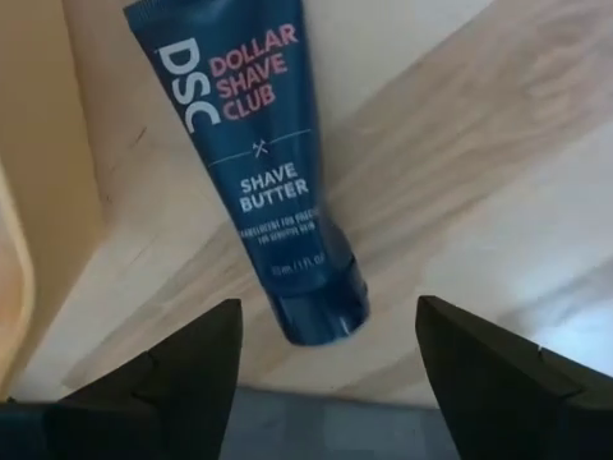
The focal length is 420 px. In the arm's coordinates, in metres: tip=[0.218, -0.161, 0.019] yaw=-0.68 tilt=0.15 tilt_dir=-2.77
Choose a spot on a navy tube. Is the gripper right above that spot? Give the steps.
Navy tube: at (225, 49)
Where the gripper would land: (333, 283)
Error right in the image ≈ -0.028 m
Error up in the image ≈ 0.061 m
Image right, in the arm's axes = (cos(yaw), sin(yaw)) = (cos(-0.68), sin(-0.68)) = (0.778, -0.629)
Image up, in the arm's axes = (-sin(yaw), cos(yaw)) = (0.629, 0.778)
Move = error right * image right + error up * image up = -0.028 * (0.778, -0.629) + 0.061 * (0.629, 0.778) = (0.017, 0.065) m
Goal = tip + move = (0.218, -0.161) + (0.017, 0.065) = (0.235, -0.096) m
Length of the move = sqrt(0.017^2 + 0.065^2) = 0.067 m
Lined up (within 0.02 m)? 0.067 >= 0.02, so no
